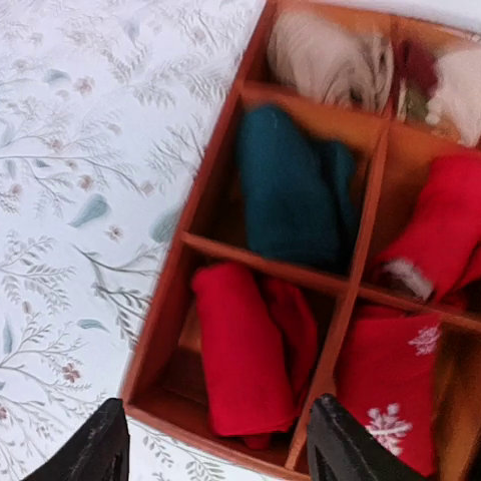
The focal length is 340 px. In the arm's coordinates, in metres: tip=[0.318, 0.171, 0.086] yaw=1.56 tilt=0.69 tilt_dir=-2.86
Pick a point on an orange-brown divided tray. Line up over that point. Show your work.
Orange-brown divided tray: pixel (154, 331)
Where the gripper would land: (244, 380)
Offset right in the picture ≈ -0.044 m
Offset up in the picture ≈ 0.023 m
Picture right, in the arm's axes = (cos(yaw), sin(yaw)) = (cos(1.56), sin(1.56)) = (0.011, 1.000)
Picture up, in the arm's axes = (-sin(yaw), cos(yaw)) = (-1.000, 0.011)
Move = offset right × picture right + offset up × picture up = -0.044 × (0.011, 1.000) + 0.023 × (-1.000, 0.011) = (-0.023, -0.044) m
New position = tip + move = (0.318, 0.171) + (-0.023, -0.044) = (0.295, 0.127) m
Length of the move = √((-0.023)² + (-0.044)²) = 0.050 m
Lined up before the move (within 0.02 m)? 0.050 ≥ 0.02, so no
